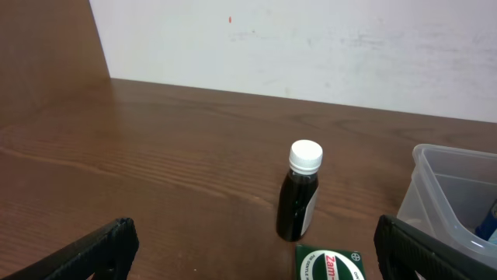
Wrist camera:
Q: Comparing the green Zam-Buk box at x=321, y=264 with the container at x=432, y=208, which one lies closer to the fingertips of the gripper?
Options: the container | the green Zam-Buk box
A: the green Zam-Buk box
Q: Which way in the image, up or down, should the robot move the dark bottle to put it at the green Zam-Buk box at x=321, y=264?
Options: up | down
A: down
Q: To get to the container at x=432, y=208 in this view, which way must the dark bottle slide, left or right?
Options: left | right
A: right
